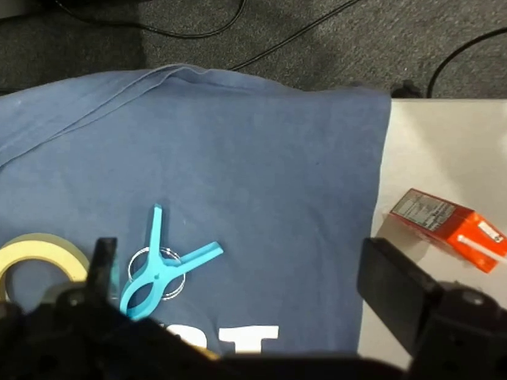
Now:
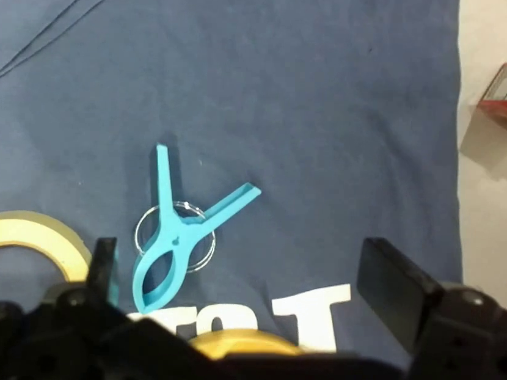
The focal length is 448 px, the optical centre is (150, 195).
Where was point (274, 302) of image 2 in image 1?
[221, 330]
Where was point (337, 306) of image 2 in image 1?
[266, 341]
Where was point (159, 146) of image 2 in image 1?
[156, 206]
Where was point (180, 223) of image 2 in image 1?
[162, 263]
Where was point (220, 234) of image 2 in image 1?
[190, 276]
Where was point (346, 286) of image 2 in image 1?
[275, 327]
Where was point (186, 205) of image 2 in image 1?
[168, 251]
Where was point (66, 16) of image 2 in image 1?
[106, 106]
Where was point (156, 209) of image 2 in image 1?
[146, 250]
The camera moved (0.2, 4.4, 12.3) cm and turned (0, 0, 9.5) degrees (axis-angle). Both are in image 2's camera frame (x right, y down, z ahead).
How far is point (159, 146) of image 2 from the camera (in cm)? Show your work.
In image 1: (156, 206)
Lens distortion: small
Corrected for the turn = (156, 206) rotated by (0, 0, -9.5) degrees = (158, 205)
Shift in y = 205 - 146 = 59 px
Pixels from centre = 205 - 195 = 10 px
Depth = (focal length · move down - pixels from centre · move ahead) / shift = (448 · 4.4 - 10 · 12.3) / 59 = (1971.2 - 123) / 59 = 1848.2 / 59 = 31.3 cm
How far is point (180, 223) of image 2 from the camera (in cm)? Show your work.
In image 1: (162, 263)
Lens distortion: small
Corrected for the turn = (162, 263) rotated by (0, 0, -9.5) degrees = (173, 260)
Shift in y = 260 - 223 = 37 px
Pixels from centre = 260 - 195 = 65 px
Depth = (focal length · move down - pixels from centre · move ahead) / shift = (448 · 4.4 - 65 · 12.3) / 37 = (1971.2 - 799.5) / 37 = 1171.7 / 37 = 31.7 cm
